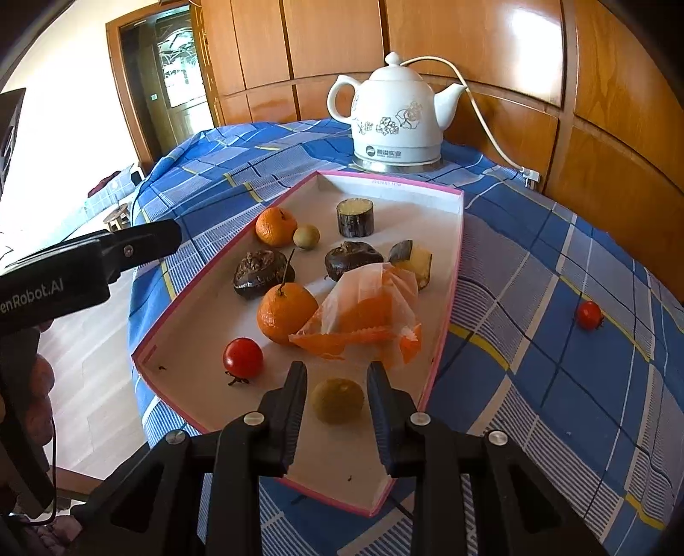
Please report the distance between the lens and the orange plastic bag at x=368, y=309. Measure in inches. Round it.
approx. 5 in
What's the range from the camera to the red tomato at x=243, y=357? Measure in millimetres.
approx. 150 mm
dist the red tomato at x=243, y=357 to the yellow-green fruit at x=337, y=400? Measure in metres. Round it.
approx. 0.06 m
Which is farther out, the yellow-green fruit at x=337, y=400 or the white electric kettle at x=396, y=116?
the white electric kettle
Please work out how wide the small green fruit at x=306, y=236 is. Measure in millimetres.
approx. 25 mm
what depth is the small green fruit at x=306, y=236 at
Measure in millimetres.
approx. 232 mm
